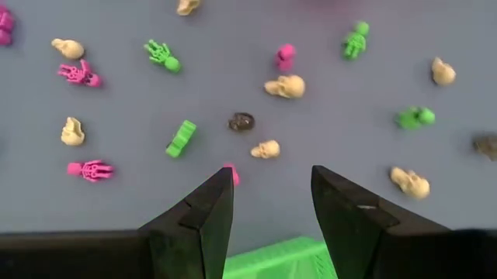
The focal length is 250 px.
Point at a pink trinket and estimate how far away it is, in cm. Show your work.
Pixel: (94, 170)
Opposite edges: (89, 161), (91, 181)
Span in pixels = sqrt((91 - 89)^2 + (181 - 161)^2) = 20 px
True span ≈ 1.7 cm
Distance from the camera = focal length * true span / span in pixels = 250 * 1.7 / 20 = 21.2 cm
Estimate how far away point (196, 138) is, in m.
0.230
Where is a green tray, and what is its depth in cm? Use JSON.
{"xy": [296, 259], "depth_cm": 17.4}
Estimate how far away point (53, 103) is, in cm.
22.4
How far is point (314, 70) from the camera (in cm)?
24.1
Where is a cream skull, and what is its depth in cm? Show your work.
Pixel: (287, 87)
Opposite edges: (265, 86), (304, 86)
Span in pixels = 304 - 265 = 39 px
True span ≈ 3.5 cm
Distance from the camera = focal length * true span / span in pixels = 250 * 3.5 / 39 = 22.4 cm
